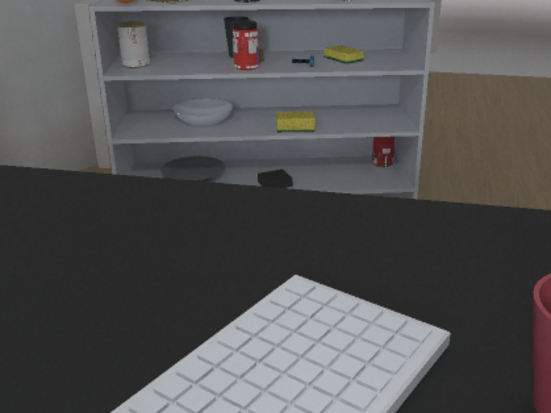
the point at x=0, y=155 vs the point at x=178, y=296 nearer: The point at x=178, y=296.
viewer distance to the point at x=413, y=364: 40.6 cm.
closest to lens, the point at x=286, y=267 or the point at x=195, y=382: The point at x=195, y=382.
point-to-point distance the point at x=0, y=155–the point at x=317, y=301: 246.0 cm.
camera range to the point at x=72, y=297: 50.8 cm.
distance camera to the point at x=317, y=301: 46.8 cm.
